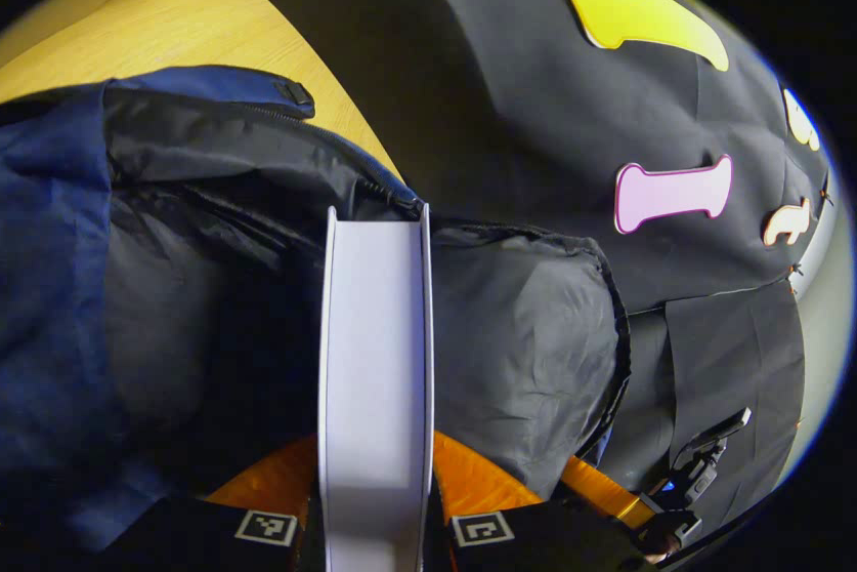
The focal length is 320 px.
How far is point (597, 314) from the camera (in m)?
0.187
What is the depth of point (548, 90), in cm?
28.2
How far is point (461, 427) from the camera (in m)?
0.141
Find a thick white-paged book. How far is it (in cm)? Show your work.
Pixel: (377, 327)
Edge pixels: (319, 400), (432, 400)
Apparent size = 432 - 319 = 113 px
Actual size: about 3.7 cm
Distance from the camera = focal length * actual size / apparent size = 320 * 3.7 / 113 = 10.5 cm
